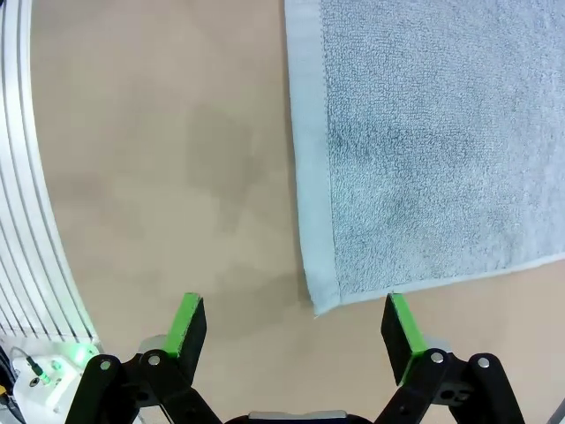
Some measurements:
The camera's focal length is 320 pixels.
Prompt: Work out how far pixel (348,100) is from the camera's viewpoint.
Response: Looks like 0.153 meters.

Prompt: From the camera's point of view, which is nearer: pixel (192,78) or pixel (503,299)?
Response: pixel (192,78)

Prompt: how far apart pixel (503,299) and pixel (287,339)
Response: About 0.173 meters, straight-line.

